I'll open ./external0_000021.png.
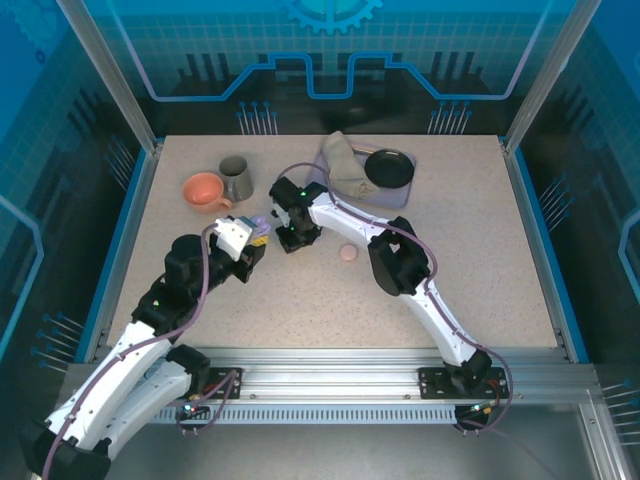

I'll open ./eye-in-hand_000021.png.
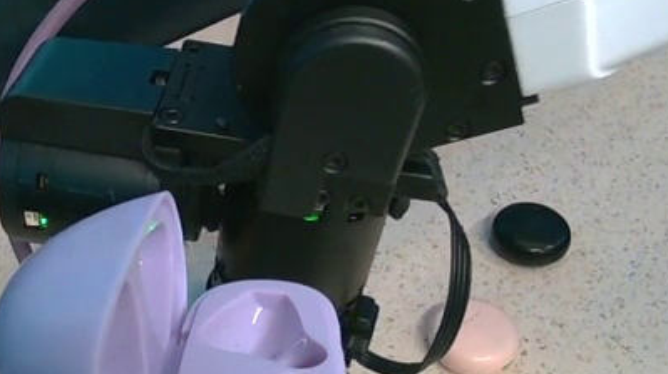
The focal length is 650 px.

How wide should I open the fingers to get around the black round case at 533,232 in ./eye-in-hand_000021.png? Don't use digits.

Five centimetres.

